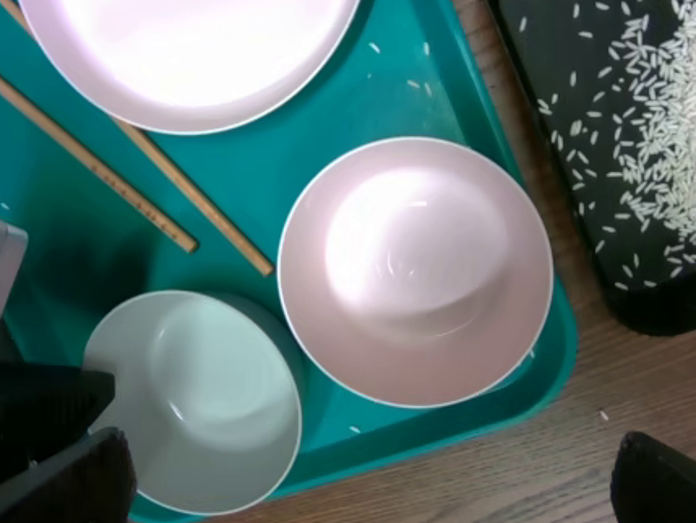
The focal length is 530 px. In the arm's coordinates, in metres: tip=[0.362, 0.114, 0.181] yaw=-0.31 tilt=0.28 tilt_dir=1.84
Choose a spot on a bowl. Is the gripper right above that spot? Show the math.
Bowl: pixel (416, 278)
Spot straight below the gripper: (427, 265)
Error right in the image ≈ -0.006 m
Error up in the image ≈ -0.007 m
Image right, in the arm's axes = (cos(yaw), sin(yaw)) = (cos(-0.31), sin(-0.31)) = (0.952, -0.305)
Image up, in the arm's axes = (-sin(yaw), cos(yaw)) = (0.305, 0.952)
Move = error right × image right + error up × image up = -0.006 × (0.952, -0.305) + (-0.007) × (0.305, 0.952) = (-0.008, -0.005) m
Goal = tip + move = (0.362, 0.114) + (-0.008, -0.005) = (0.354, 0.109) m
Distance to move = √((-0.008)² + (-0.005)²) = 0.009 m
Lined up (within 0.02 m)? 0.009 < 0.02, so yes
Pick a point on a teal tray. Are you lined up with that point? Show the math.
Teal tray: pixel (103, 259)
Spot straight below the gripper: (427, 265)
Error right in the image ≈ -0.192 m
Error up in the image ≈ -0.005 m
Image right, in the arm's axes = (cos(yaw), sin(yaw)) = (cos(-0.31), sin(-0.31)) = (0.952, -0.305)
Image up, in the arm's axes = (-sin(yaw), cos(yaw)) = (0.305, 0.952)
Move = error right × image right + error up × image up = -0.192 × (0.952, -0.305) + (-0.005) × (0.305, 0.952) = (-0.184, 0.054) m
Goal = tip + move = (0.362, 0.114) + (-0.184, 0.054) = (0.178, 0.168) m
Distance to move = √((-0.184)² + 0.054²) = 0.192 m
Lined up (within 0.02 m)? 0.192 ≥ 0.02, so no
